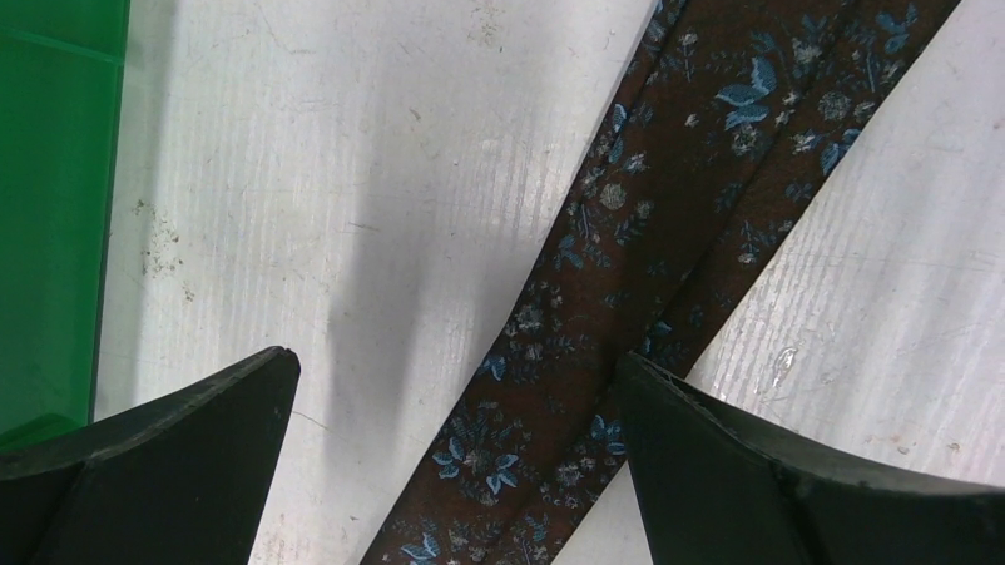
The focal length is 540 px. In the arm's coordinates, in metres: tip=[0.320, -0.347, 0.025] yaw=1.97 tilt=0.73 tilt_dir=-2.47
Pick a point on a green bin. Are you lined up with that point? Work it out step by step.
Green bin: pixel (33, 44)
Spot straight below the gripper: (465, 348)
Gap right in the picture: about -0.103 m
Gap up in the picture: about 0.083 m
Picture right, in the arm's axes = (cos(yaw), sin(yaw)) = (cos(1.97), sin(1.97)) = (-0.389, 0.921)
Picture up, in the arm's axes = (-sin(yaw), cos(yaw)) = (-0.921, -0.389)
Move = gap right * picture right + gap up * picture up = -0.103 * (-0.389, 0.921) + 0.083 * (-0.921, -0.389) = (-0.036, -0.127) m
Target = tip + move = (0.320, -0.347) + (-0.036, -0.127) = (0.284, -0.474) m
Length of the move = sqrt((-0.036)^2 + (-0.127)^2) = 0.132 m
Lined up (within 0.02 m)? 0.132 >= 0.02, so no
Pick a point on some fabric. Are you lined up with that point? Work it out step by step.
Fabric: pixel (763, 74)
Spot straight below the gripper: (465, 348)
Gap right in the picture: about 0.075 m
Gap up in the picture: about 0.074 m
Picture right, in the arm's axes = (cos(yaw), sin(yaw)) = (cos(1.97), sin(1.97)) = (-0.389, 0.921)
Picture up, in the arm's axes = (-sin(yaw), cos(yaw)) = (-0.921, -0.389)
Move = gap right * picture right + gap up * picture up = 0.075 * (-0.389, 0.921) + 0.074 * (-0.921, -0.389) = (-0.097, 0.040) m
Target = tip + move = (0.320, -0.347) + (-0.097, 0.040) = (0.223, -0.307) m
Length of the move = sqrt((-0.097)^2 + 0.040^2) = 0.105 m
Lined up (within 0.02 m)? 0.105 >= 0.02, so no
